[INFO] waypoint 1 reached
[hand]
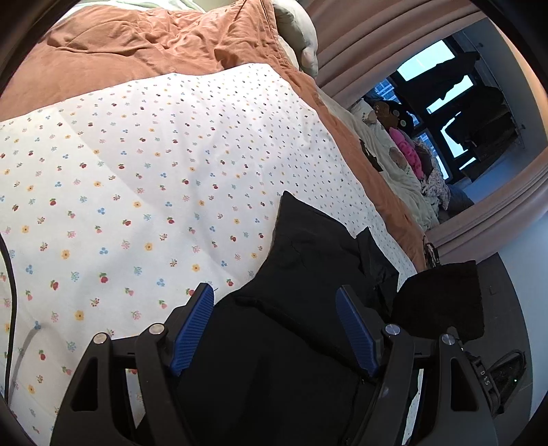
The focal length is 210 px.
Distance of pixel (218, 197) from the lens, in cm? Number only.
24.1
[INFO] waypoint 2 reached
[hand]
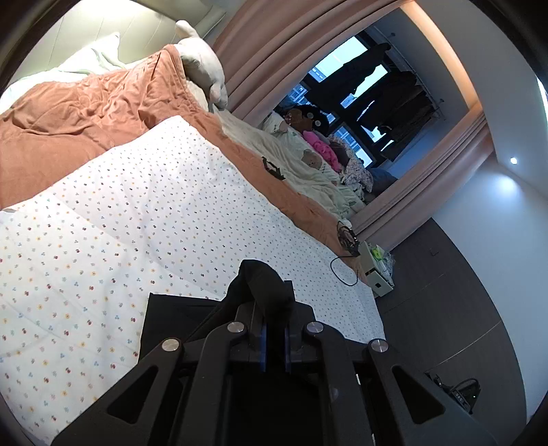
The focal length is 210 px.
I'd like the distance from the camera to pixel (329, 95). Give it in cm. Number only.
156.1
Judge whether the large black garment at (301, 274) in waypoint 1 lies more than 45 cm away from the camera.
no
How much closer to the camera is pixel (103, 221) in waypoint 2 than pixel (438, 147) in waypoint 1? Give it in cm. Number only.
127.7
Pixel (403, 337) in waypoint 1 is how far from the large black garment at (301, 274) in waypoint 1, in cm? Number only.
18.0
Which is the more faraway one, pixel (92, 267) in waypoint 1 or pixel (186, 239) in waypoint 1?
pixel (186, 239) in waypoint 1
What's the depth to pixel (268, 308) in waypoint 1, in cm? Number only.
19.5
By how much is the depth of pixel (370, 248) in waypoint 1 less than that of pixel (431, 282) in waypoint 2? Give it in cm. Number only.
93.9
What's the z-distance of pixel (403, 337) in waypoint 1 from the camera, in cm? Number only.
6.3
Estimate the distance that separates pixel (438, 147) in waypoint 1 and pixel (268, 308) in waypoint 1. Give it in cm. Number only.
245.2
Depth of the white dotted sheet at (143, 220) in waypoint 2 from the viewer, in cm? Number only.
38.1
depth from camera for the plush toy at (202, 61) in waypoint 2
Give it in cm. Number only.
63.9
